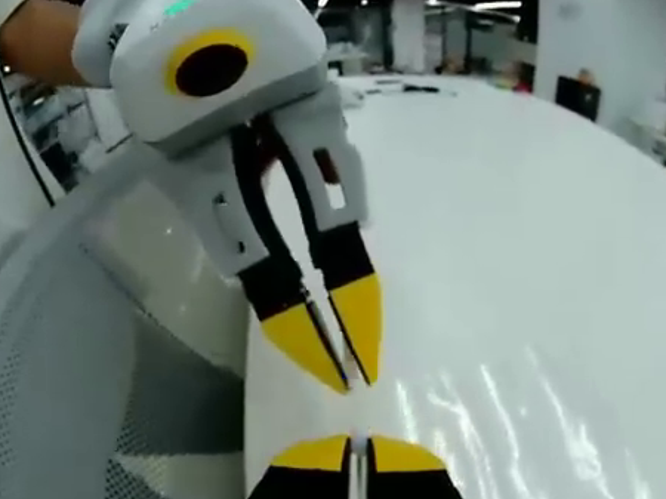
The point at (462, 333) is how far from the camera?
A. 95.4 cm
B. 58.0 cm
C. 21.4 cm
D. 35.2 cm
C
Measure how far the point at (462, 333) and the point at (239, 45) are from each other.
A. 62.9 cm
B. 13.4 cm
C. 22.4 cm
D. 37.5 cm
C
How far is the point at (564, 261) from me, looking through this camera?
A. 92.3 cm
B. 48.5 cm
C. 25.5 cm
C
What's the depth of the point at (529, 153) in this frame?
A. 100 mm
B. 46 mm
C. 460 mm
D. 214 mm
C
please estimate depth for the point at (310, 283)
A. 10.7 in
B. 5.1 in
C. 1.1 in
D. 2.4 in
A
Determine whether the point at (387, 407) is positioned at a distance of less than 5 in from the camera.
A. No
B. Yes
A
